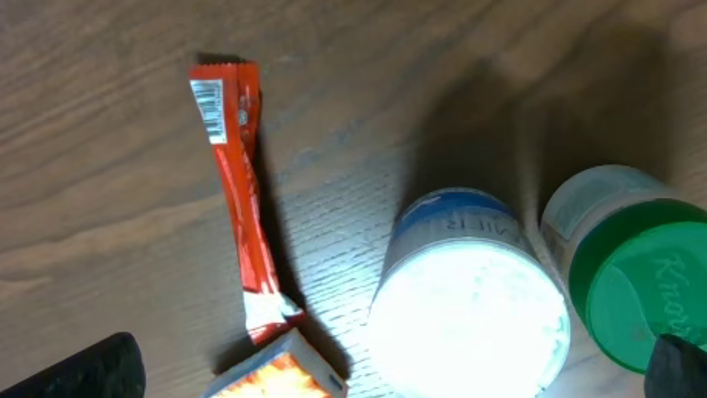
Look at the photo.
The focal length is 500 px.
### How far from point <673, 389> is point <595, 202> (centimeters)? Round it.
About 14 cm

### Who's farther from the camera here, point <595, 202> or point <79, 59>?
Point <79, 59>

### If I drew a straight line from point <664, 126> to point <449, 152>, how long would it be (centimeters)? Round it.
About 11 cm

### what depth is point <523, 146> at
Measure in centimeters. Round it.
About 25 cm

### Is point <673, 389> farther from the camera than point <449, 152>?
No

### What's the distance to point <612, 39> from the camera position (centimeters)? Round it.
About 23 cm

